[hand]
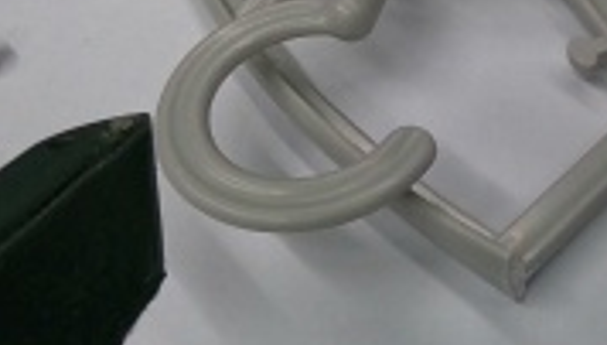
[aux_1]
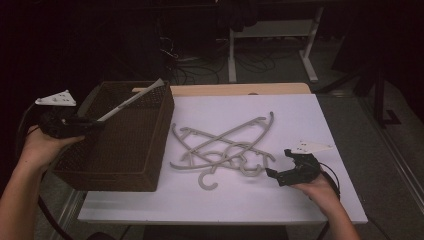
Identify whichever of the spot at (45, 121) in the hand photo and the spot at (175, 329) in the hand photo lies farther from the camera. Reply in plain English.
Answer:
Between the spot at (45, 121) in the hand photo and the spot at (175, 329) in the hand photo, the object deeper in the scene is the spot at (45, 121) in the hand photo.
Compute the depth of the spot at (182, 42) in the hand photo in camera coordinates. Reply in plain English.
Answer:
The scene depth at the spot at (182, 42) in the hand photo is 0.219 meters.
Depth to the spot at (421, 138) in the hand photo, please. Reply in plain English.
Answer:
The depth of the spot at (421, 138) in the hand photo is 0.148 meters.
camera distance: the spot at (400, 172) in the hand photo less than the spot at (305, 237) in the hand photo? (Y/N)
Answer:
Y
